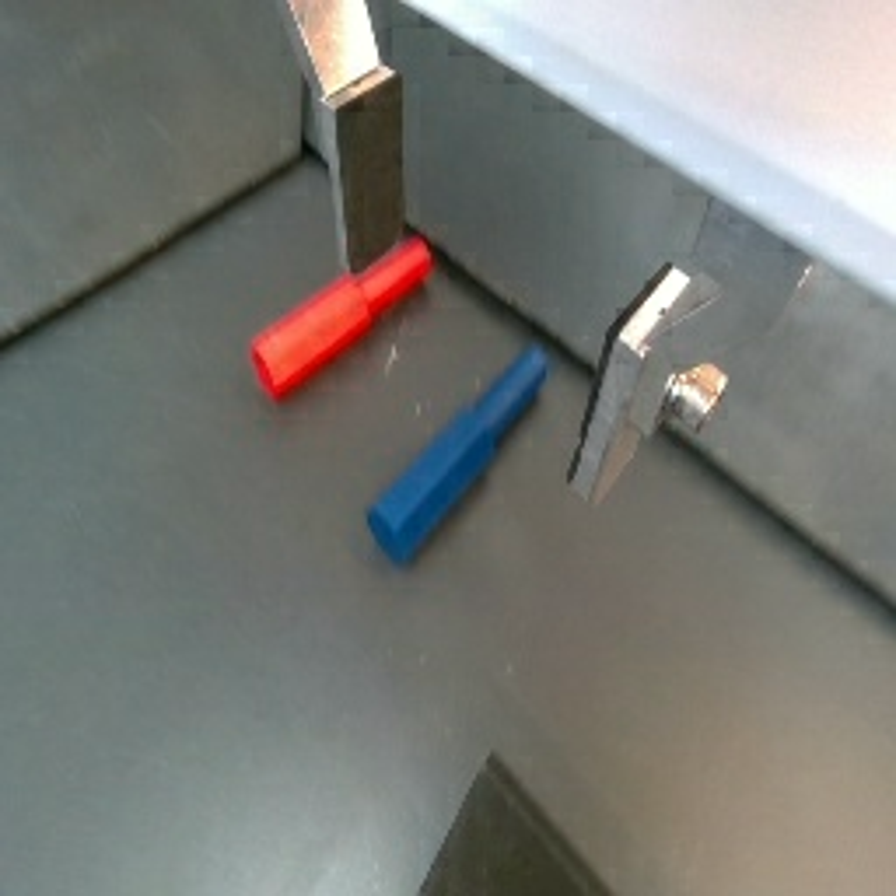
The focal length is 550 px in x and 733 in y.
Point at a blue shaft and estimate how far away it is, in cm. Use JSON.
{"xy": [411, 509], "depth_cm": 20.8}
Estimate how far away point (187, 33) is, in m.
0.309
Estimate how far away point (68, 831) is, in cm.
17.1
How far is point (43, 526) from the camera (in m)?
0.223
